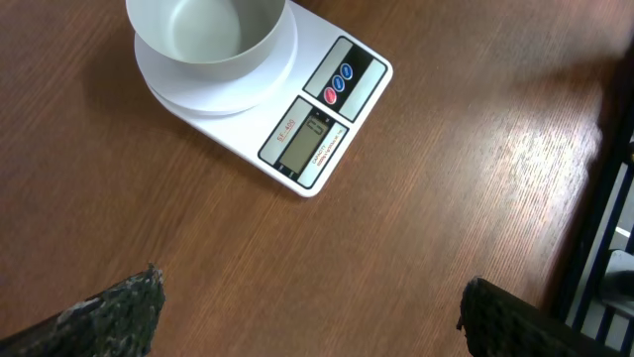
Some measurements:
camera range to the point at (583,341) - 6.1 centimeters.
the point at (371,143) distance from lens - 30.6 centimeters.
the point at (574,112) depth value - 31.8 centimeters.
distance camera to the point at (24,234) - 28.2 centimeters.
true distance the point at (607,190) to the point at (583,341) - 30.8 centimeters.
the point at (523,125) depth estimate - 31.4 centimeters.
